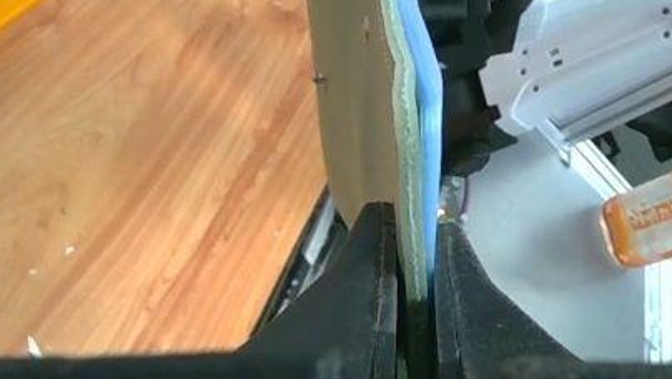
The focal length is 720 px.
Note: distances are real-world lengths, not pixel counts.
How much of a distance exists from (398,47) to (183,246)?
42.6 cm

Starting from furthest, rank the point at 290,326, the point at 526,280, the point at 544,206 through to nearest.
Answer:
the point at 544,206 > the point at 526,280 > the point at 290,326

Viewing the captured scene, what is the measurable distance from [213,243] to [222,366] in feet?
1.714

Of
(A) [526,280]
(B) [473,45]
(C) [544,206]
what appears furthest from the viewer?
(C) [544,206]

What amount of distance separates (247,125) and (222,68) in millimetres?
53

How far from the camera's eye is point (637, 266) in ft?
3.264

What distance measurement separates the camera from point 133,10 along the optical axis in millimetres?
580

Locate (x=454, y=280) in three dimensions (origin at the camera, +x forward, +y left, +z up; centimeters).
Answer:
(10.3, -1.7, -1.3)

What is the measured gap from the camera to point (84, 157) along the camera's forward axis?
50.9 centimetres

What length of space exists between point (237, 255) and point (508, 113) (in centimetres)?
24.6

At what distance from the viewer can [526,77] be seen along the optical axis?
0.564 m

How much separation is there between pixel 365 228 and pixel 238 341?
42.5 cm

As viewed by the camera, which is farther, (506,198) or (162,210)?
(506,198)

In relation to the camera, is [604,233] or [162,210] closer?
[162,210]

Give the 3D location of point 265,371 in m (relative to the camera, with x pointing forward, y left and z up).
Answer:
(0.036, 0.003, -0.009)

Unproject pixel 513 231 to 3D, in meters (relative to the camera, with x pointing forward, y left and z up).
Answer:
(0.816, -0.205, -0.049)

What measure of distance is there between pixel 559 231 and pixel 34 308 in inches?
24.82

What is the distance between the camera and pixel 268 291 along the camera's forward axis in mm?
567

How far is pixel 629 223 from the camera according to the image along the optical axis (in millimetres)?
915

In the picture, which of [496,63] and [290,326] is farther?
[496,63]

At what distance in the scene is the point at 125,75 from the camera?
0.554m

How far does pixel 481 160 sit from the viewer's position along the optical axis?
62.9 cm

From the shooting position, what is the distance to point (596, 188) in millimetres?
991
